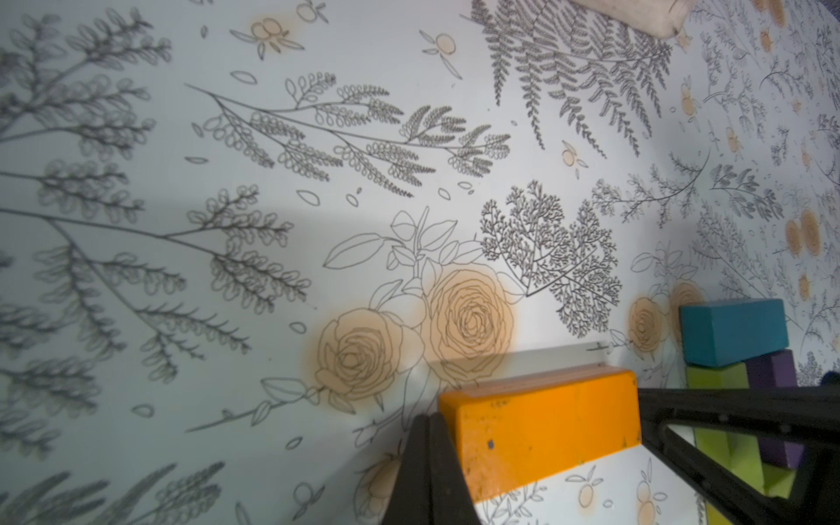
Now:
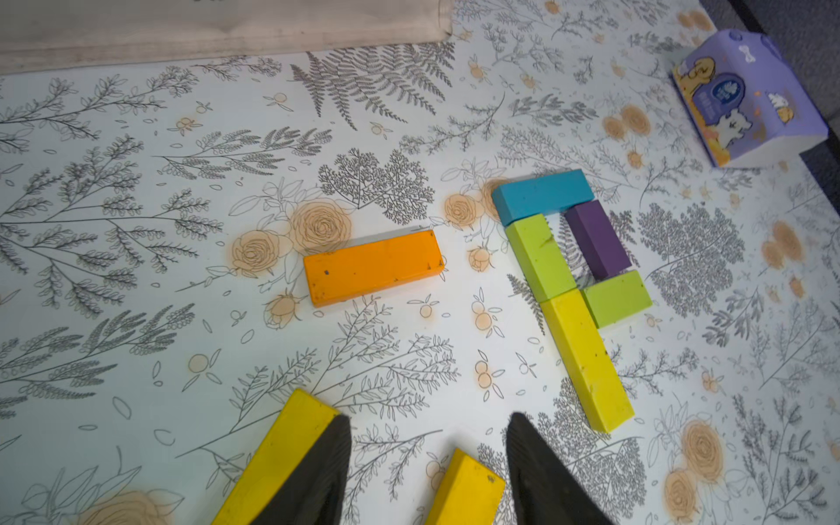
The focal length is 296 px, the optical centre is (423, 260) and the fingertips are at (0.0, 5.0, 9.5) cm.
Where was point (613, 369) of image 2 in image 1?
out of view
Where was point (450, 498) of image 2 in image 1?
out of view
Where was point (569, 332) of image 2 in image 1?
out of view
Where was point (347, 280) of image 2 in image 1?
[518, 461]
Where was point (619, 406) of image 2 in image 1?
out of view
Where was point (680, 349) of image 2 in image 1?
out of view
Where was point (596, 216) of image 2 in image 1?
[789, 377]
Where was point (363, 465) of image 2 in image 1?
out of view
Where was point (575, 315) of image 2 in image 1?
out of view
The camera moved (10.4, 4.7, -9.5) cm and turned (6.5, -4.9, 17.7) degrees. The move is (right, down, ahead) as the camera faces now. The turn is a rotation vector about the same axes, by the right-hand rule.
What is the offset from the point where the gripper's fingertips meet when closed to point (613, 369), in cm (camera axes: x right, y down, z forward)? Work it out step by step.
Match in image 1: out of view, so can't triangulate
Depth ≈ 21.1 cm
Right of the camera ≈ 13.5 cm
Down from the camera ≈ 7.2 cm
Offset = (right, down, depth) - fingertips = (13.5, 7.2, 21.1) - (0.0, 5.0, 9.5) = (13.5, 2.2, 11.6) cm
Between the fingers? no
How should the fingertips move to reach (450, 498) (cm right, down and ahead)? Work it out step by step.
Match in image 1: out of view, so can't triangulate
Depth ≈ 16.2 cm
Right of the camera ≈ 1.5 cm
Down from the camera ≈ 12.2 cm
Offset = (right, down, depth) - fingertips = (1.5, 12.2, 16.2) - (0.0, 5.0, 9.5) = (1.5, 7.2, 6.7) cm
Between the fingers? no
